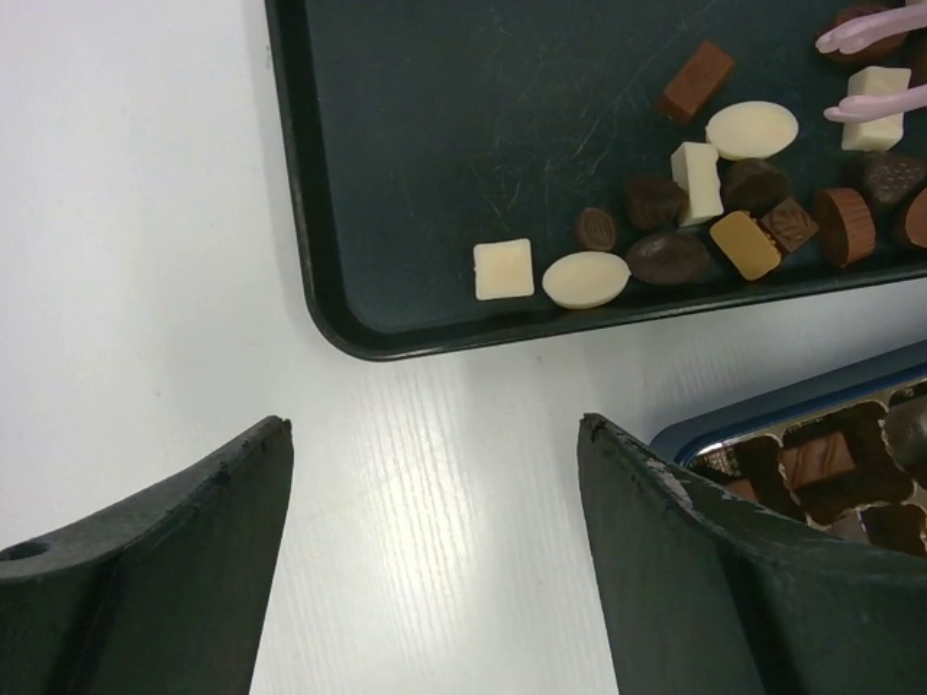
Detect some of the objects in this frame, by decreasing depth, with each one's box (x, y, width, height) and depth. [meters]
white rectangular chocolate: [474, 239, 60, 62]; 0.299 m
brown oval chocolate: [575, 207, 43, 45]; 0.299 m
white oval chocolate: [543, 252, 87, 58]; 0.297 m
brown rectangular chocolate: [656, 41, 78, 85]; 0.293 m
brown oval chocolate: [626, 232, 82, 53]; 0.290 m
white oval chocolate: [705, 101, 95, 60]; 0.289 m
white rectangular chocolate: [671, 142, 53, 85]; 0.288 m
brown oval chocolate: [820, 4, 87, 63]; 0.286 m
dark brown chocolate: [624, 177, 64, 55]; 0.286 m
dark brown chocolate: [759, 198, 61, 57]; 0.285 m
dark brown chocolate: [721, 159, 70, 58]; 0.283 m
white rectangular chocolate: [842, 67, 69, 85]; 0.283 m
round brown chocolate: [813, 188, 63, 80]; 0.276 m
dark brown chocolate: [778, 431, 77, 60]; 0.275 m

